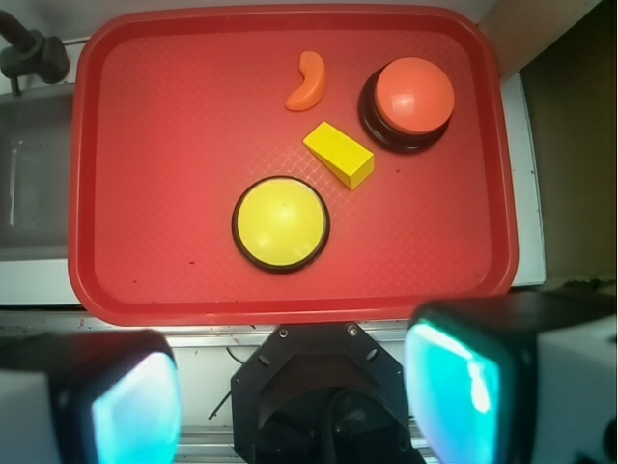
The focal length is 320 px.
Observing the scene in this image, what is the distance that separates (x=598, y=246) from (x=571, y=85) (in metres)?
0.149

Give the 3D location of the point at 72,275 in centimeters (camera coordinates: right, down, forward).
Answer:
(-20.3, 3.6, 28.3)

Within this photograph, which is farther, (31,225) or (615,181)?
(31,225)

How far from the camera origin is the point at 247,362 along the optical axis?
0.839ft

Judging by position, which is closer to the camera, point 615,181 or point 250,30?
point 615,181

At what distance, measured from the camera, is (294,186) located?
0.270m

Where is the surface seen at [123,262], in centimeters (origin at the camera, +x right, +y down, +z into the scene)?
(-16.3, 2.5, 30.0)

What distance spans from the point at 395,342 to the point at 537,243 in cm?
18.2

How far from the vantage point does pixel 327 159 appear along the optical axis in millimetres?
291

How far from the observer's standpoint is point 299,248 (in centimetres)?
26.7

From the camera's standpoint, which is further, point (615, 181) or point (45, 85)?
point (45, 85)

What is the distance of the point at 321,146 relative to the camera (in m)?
0.296

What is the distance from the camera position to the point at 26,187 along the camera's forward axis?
31.7 centimetres

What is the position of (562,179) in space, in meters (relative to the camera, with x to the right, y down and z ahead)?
(0.259, -0.055, 0.287)

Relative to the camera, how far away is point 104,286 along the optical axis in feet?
0.977

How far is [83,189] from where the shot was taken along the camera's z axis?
0.962ft

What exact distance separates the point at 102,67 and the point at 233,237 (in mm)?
230

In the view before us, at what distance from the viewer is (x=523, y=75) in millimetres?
324

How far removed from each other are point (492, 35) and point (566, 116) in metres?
0.108

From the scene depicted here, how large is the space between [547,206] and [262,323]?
1.010 feet

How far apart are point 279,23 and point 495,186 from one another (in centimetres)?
27.0
